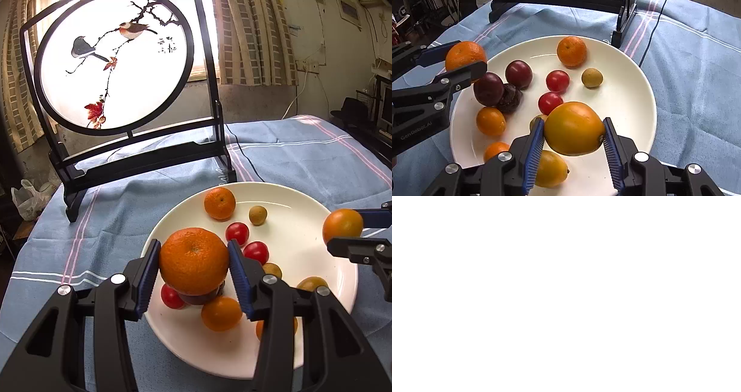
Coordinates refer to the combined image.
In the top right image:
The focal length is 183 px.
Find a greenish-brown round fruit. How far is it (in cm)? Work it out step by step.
Pixel: (592, 77)
Endpoints: (584, 70), (599, 86)
Apparent span = √((599 − 584)² + (86 − 70)²) = 22 px
Physical span ≈ 2.8 cm
Depth = focal length × physical span / apparent span = 183 × 2.8 / 22 = 23.3 cm
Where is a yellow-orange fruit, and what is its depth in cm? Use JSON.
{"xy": [573, 132], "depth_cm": 10.1}
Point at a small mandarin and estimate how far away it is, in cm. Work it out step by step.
Pixel: (571, 51)
Endpoints: (571, 36), (571, 68)
Apparent span = 68 − 36 = 32 px
Physical span ≈ 4.8 cm
Depth = focal length × physical span / apparent span = 183 × 4.8 / 32 = 27.4 cm
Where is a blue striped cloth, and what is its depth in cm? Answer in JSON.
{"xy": [720, 82], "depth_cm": 22.9}
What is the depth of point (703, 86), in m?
0.231
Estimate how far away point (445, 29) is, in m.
1.870
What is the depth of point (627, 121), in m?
0.202
